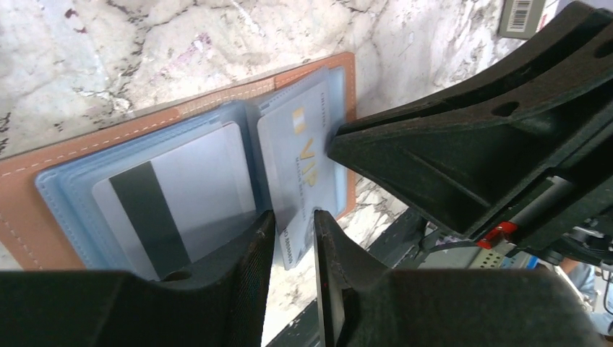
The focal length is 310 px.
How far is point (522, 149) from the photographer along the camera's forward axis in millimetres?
129

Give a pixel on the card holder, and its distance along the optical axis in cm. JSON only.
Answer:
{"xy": [73, 148], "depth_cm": 9.3}

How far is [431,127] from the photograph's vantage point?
0.135m

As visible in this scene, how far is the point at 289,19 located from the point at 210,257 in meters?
0.102

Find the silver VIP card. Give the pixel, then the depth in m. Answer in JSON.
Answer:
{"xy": [296, 152], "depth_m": 0.148}

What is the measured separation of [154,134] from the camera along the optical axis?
10.6 centimetres

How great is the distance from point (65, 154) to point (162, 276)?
0.176 feet

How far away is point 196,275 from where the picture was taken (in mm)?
72

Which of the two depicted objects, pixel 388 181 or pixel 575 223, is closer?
pixel 575 223

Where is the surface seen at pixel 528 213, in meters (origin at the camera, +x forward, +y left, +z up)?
(0.135, -0.095, -0.016)

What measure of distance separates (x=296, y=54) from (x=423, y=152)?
74 mm

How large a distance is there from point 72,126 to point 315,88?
0.098 metres

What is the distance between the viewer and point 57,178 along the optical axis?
8.8 centimetres

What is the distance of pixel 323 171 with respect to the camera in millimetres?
174

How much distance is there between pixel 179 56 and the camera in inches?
4.19

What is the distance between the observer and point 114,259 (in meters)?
0.104

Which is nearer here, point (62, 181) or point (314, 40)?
point (62, 181)

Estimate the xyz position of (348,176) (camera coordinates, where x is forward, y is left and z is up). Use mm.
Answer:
(203, -25, 1)

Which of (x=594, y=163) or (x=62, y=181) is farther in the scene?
(x=594, y=163)
